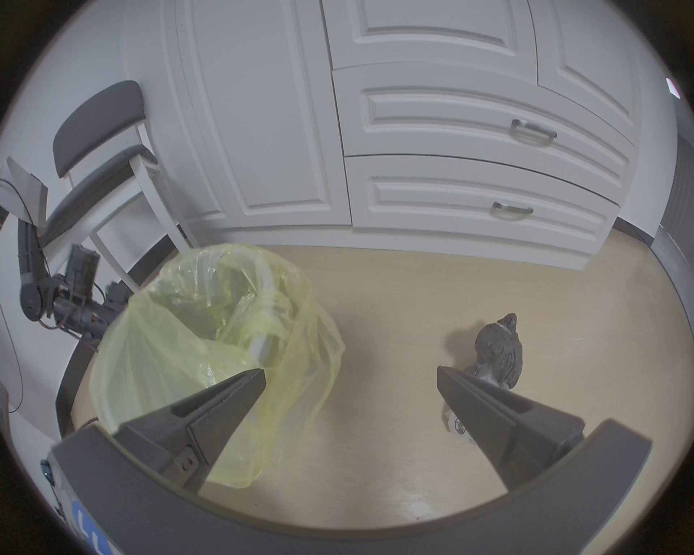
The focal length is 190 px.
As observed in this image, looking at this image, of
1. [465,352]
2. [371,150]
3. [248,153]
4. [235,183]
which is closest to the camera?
[465,352]

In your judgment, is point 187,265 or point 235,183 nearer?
point 187,265

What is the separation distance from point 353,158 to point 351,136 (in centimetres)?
4.9

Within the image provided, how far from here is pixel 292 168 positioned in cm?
41.4

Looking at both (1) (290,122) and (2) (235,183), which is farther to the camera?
(2) (235,183)

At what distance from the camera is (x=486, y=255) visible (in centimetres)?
46.0

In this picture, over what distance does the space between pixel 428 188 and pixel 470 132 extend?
148mm

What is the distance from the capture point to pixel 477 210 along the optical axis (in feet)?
1.22

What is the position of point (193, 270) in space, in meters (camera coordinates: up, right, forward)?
(0.008, -0.181, 0.184)

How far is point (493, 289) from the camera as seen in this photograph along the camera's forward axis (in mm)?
391

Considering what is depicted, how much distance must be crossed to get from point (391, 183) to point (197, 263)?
15.55 inches

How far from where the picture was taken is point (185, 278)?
7.16 inches

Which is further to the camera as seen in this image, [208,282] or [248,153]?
[248,153]

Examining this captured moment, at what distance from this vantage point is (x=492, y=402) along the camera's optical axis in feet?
0.17

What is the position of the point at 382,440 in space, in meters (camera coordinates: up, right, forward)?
(-0.248, 0.054, 0.227)

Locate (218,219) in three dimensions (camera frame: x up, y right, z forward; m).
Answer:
(0.214, -0.478, 0.596)

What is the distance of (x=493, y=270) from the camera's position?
43.0cm

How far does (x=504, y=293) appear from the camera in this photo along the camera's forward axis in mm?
377

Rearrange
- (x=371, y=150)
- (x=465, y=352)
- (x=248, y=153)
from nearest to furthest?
(x=465, y=352)
(x=371, y=150)
(x=248, y=153)

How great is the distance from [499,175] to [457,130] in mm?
132

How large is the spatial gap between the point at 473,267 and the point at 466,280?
61 millimetres

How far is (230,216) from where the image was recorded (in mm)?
575

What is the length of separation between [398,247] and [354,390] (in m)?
0.39
